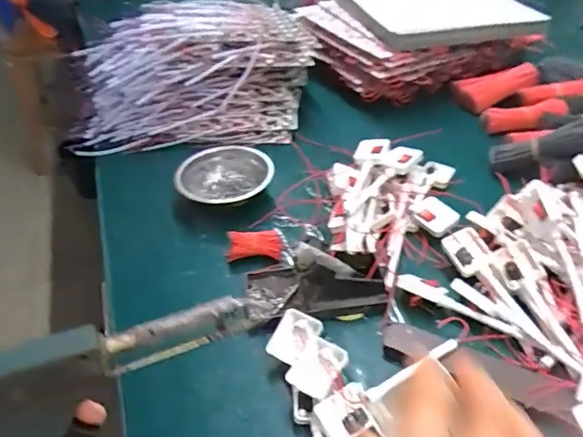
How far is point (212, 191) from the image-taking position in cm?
70.9

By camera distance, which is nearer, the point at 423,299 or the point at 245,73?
the point at 423,299

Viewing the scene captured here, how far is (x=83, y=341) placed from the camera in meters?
0.28

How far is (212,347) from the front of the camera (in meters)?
0.48

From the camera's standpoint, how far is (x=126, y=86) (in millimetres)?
754

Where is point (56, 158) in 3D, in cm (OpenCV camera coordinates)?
(-86.3, -22.0, 185.3)

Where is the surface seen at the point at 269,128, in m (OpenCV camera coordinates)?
(-0.034, -0.142, 0.793)

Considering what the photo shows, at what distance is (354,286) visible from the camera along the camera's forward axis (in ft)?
1.71

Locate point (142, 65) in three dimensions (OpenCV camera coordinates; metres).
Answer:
(-0.220, -0.226, 0.743)

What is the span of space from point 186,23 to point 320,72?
0.740ft

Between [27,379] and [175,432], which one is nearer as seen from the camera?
[27,379]

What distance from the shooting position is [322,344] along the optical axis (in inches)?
18.01

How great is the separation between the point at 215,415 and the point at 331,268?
17.7 cm

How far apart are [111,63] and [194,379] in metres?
0.53

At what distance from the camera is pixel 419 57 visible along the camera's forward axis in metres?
0.80

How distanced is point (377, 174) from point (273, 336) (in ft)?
0.87

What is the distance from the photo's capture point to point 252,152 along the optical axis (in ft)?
2.34

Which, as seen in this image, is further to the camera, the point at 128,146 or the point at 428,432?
the point at 128,146

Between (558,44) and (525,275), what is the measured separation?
0.79m

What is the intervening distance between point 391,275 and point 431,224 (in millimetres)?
93

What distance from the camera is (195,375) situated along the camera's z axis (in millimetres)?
467

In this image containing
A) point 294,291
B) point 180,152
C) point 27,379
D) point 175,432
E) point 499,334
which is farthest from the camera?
point 180,152

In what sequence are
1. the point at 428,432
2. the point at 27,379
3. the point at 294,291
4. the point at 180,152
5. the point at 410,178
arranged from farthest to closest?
the point at 180,152
the point at 410,178
the point at 294,291
the point at 27,379
the point at 428,432
